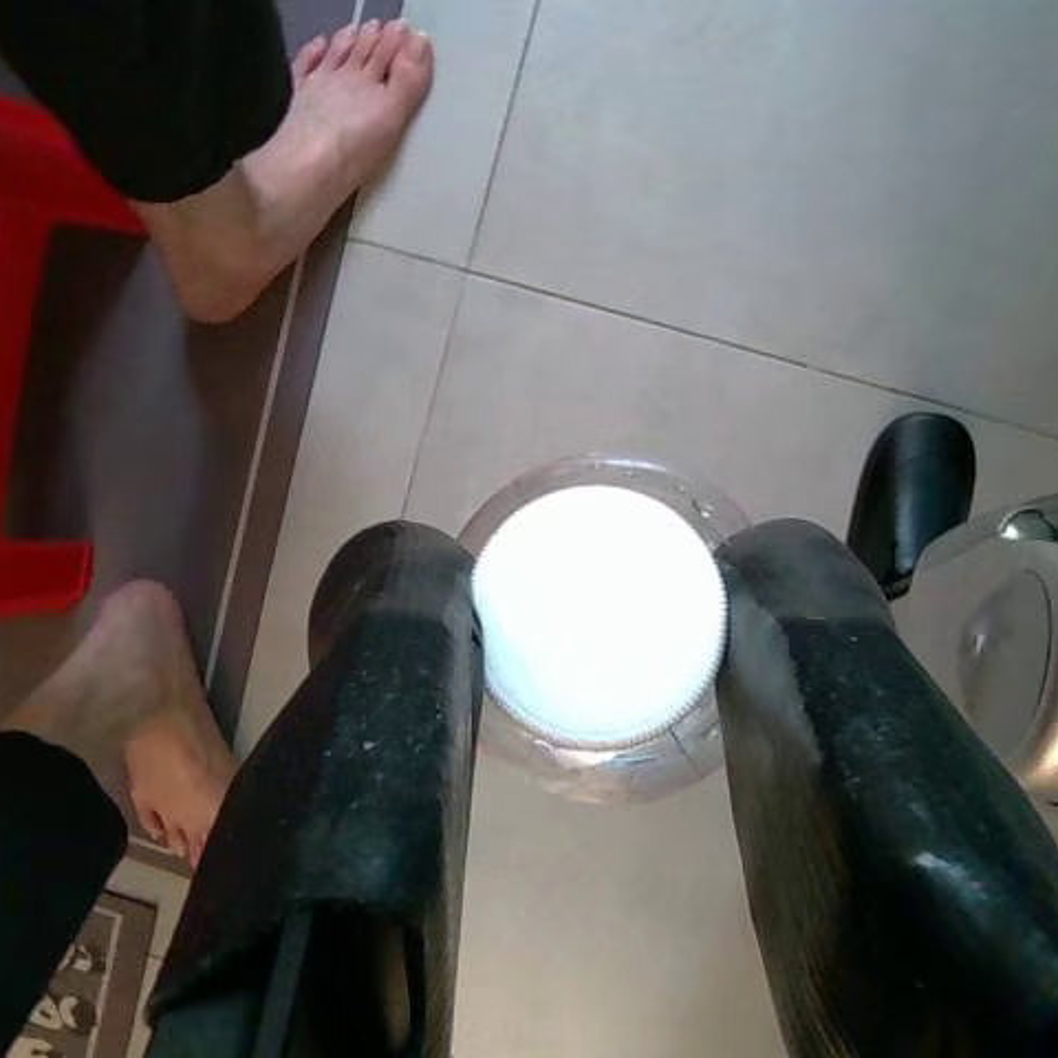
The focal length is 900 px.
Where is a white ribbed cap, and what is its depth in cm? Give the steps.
Pixel: (600, 594)
Edges: (599, 488), (599, 746)
Apparent size = 746 - 488 = 258 px
Real size: about 2.7 cm
Distance = focal length * real size / apparent size = 900 * 2.7 / 258 = 9.4 cm
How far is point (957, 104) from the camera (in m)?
0.58
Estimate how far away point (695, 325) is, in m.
0.61
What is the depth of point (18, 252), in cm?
52.0
